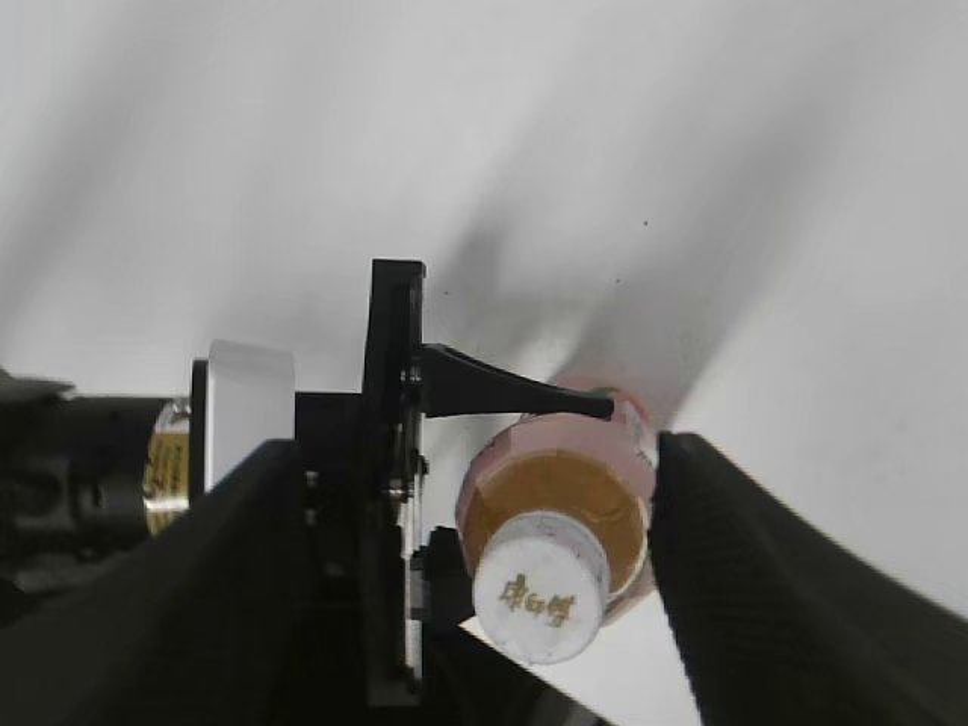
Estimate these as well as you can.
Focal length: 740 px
<question>Using the wrist camera's axes, express the position of the bottle near (555, 495) relative to the white cap near (542, 567) as left/right, up/down and forward/back distances. Use centimeters. Count right and down and forward as positive.</question>
<answer>1, -1, 3</answer>
<question>Hey, can you tell me if the white cap near (542, 567) is narrower than 4 cm?</question>
<answer>yes</answer>
